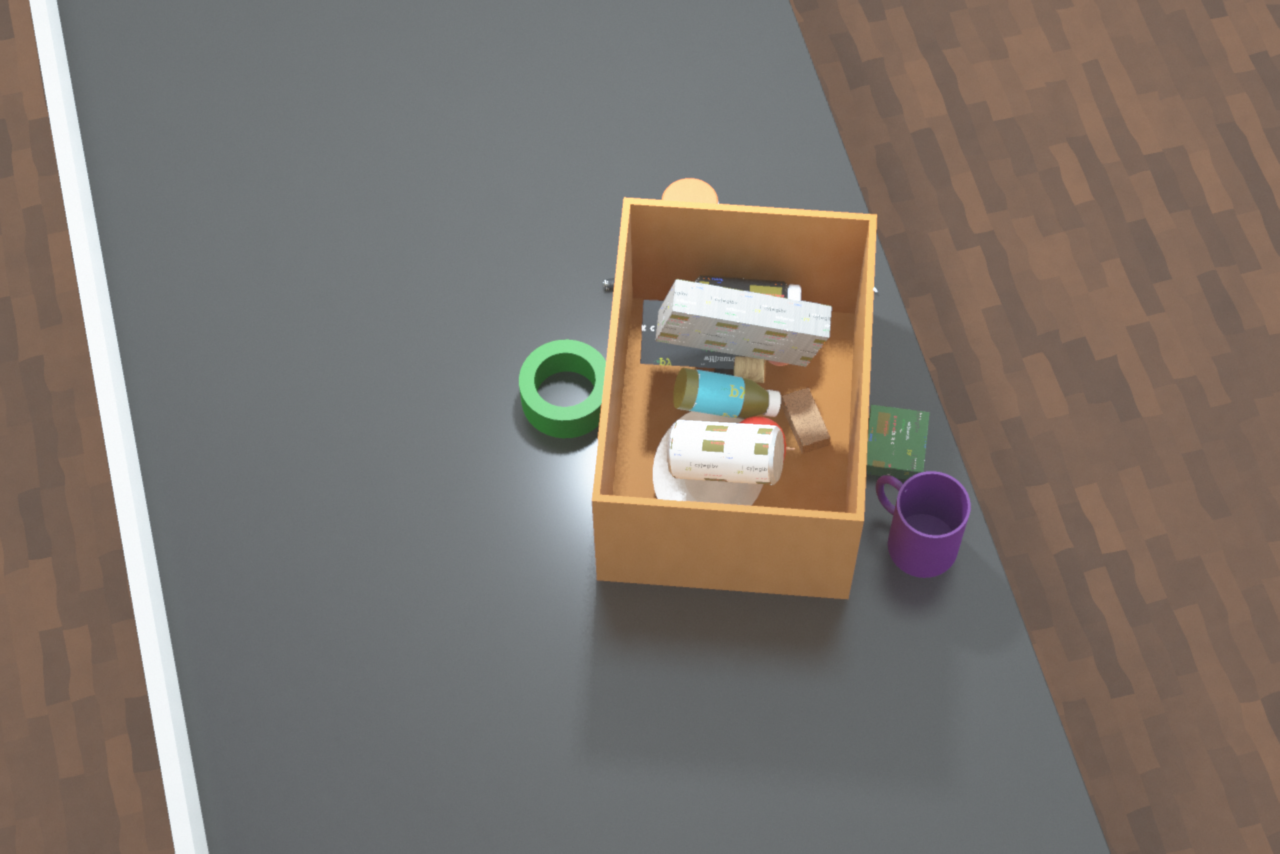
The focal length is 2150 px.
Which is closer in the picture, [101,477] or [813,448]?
[813,448]

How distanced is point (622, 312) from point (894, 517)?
1.316 feet

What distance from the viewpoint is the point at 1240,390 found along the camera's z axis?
11.280 feet

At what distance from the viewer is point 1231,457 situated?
338.3cm

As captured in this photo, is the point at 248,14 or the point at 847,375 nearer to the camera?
the point at 847,375

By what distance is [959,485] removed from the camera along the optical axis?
8.175 ft

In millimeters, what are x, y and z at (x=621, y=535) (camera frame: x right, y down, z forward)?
(-21, 123, 2445)

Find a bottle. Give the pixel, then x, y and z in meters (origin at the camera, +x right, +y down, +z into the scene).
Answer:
(723, 395), at (0.096, -0.036, 2.469)

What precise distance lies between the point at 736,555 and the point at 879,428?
28.3 cm

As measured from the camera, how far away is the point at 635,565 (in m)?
2.517

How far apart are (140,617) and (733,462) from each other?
69.3 centimetres

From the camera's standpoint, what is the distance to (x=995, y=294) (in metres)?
3.524

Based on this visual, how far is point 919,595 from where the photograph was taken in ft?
8.375

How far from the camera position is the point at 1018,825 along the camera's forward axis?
2.422 meters

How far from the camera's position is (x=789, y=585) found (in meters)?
2.530

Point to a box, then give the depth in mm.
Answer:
(743, 323), 2425 mm

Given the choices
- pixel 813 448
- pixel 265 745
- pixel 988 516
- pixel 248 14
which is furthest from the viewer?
pixel 988 516

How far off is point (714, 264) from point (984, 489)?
34.99 inches

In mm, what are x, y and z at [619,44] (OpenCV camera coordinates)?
(-28, -521, 2931)
